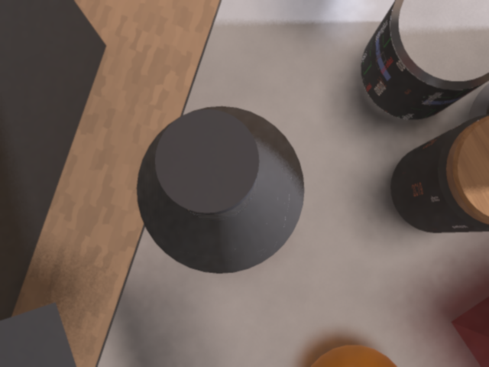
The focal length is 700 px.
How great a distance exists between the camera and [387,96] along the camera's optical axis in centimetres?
46.7

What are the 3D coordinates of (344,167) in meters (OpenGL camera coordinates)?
(0.073, 0.012, -0.503)

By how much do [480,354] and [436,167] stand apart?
0.163 meters

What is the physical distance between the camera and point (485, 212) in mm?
353

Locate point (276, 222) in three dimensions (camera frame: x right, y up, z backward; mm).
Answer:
(13, -17, -293)

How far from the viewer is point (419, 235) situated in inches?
19.64

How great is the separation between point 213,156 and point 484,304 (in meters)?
0.345

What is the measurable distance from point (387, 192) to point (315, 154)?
58mm

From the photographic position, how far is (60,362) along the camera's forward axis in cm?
38.7

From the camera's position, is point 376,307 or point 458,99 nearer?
point 458,99

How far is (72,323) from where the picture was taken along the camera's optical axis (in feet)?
4.114

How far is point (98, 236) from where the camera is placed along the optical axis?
1266 millimetres

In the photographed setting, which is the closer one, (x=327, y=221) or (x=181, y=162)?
(x=181, y=162)

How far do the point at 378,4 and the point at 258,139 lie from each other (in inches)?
10.63

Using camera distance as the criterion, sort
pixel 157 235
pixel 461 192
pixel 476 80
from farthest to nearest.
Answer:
pixel 476 80 > pixel 461 192 > pixel 157 235

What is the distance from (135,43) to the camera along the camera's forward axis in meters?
1.294

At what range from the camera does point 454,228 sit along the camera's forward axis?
415 mm
